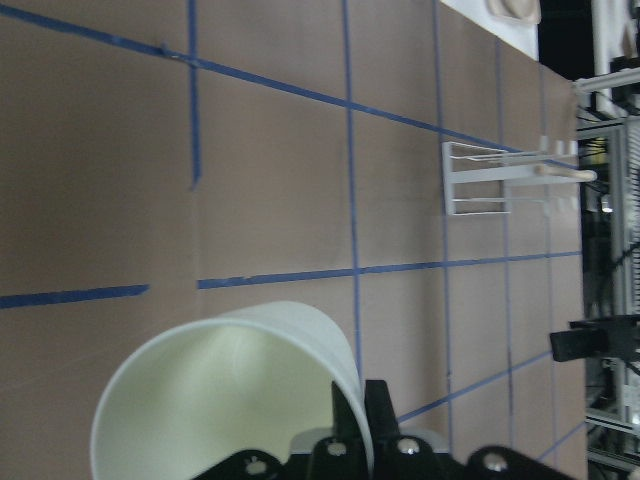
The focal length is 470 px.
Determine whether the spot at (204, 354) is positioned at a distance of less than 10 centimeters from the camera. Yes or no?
no
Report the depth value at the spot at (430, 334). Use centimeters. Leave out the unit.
81
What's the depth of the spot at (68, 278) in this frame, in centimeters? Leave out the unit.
41
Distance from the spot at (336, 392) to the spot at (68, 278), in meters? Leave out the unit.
0.35
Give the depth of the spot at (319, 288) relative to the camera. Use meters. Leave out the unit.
0.62
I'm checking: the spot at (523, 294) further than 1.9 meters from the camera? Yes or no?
no
